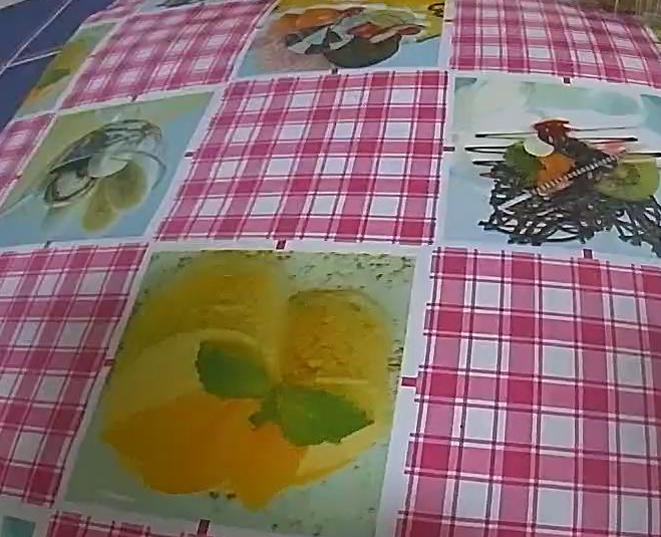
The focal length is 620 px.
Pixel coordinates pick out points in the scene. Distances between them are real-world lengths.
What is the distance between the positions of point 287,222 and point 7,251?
0.154 metres

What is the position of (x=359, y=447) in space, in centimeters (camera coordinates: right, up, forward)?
(1.0, -5.8, 19.5)

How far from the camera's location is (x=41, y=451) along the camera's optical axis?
215mm

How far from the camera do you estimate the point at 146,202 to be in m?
0.297

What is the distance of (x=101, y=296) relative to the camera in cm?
26.1

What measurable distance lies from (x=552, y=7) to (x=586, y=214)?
0.662ft

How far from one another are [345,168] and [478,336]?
0.361 ft

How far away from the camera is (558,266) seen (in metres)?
0.231

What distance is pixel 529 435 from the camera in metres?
0.189

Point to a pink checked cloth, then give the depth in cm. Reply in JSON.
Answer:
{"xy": [571, 403], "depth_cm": 19.4}

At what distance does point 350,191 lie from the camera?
27.6 cm

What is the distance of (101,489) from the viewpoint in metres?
0.200

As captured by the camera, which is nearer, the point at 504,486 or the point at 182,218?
the point at 504,486

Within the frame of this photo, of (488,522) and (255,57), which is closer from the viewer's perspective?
(488,522)

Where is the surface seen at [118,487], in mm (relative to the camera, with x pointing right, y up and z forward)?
(-76, -75, 199)

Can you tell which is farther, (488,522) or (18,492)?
(18,492)

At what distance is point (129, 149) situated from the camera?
332 mm

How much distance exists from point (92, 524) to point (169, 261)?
118 mm
